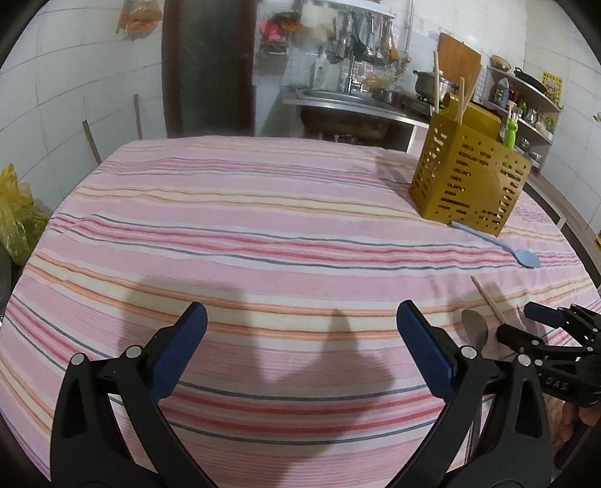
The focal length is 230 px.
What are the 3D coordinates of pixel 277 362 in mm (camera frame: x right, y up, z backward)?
(-15, -77, -130)

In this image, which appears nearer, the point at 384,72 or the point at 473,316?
the point at 473,316

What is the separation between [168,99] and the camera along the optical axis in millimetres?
1186

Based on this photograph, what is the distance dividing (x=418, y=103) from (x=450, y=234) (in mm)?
1152

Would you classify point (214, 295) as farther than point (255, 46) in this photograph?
No

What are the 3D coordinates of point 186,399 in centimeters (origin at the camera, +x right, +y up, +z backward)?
(-6.7, -9.5, -10.0)

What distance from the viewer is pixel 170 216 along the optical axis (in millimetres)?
214

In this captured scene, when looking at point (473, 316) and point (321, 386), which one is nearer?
point (321, 386)

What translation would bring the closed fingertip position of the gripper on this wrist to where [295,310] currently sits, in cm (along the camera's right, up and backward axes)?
(-0.4, -1.6, -2.9)

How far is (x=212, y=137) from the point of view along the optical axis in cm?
37.5

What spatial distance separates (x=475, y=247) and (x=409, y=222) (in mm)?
96

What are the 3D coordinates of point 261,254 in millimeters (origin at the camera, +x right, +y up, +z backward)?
(-33, -12, -193)

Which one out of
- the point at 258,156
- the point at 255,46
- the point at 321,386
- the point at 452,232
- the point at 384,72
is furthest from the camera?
the point at 384,72

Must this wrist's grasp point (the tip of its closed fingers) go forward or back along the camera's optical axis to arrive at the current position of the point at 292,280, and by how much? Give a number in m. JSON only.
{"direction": "forward", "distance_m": 0.047}

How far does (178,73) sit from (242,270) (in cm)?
161.9

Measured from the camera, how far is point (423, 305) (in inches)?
6.61

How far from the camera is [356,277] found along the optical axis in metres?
0.185

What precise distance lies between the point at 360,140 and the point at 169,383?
1182 mm

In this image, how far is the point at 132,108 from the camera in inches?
43.25

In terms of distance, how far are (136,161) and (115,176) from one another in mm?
51

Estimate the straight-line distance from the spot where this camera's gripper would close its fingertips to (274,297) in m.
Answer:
0.040

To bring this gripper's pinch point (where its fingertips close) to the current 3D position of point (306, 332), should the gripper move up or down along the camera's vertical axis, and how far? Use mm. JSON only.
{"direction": "down", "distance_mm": 28}

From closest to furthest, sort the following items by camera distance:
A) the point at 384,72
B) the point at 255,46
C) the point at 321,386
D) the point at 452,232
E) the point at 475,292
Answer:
1. the point at 321,386
2. the point at 475,292
3. the point at 452,232
4. the point at 255,46
5. the point at 384,72

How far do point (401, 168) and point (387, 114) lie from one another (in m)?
0.696

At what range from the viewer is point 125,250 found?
6.80 inches

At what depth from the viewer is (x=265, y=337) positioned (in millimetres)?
142

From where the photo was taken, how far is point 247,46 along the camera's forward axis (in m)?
1.028
